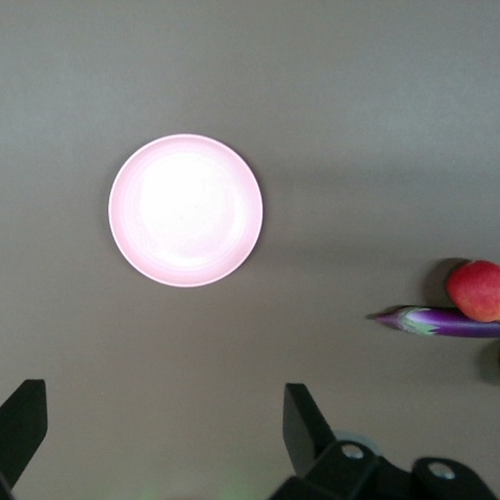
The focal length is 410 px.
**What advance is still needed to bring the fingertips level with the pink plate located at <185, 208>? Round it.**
15 in more.

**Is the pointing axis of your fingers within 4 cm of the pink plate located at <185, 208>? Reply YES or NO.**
NO.

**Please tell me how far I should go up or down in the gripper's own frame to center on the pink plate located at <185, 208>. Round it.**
The gripper should go 4 in up.

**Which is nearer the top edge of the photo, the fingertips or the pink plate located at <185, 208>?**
The pink plate located at <185, 208> is closer to the top edge than the fingertips.

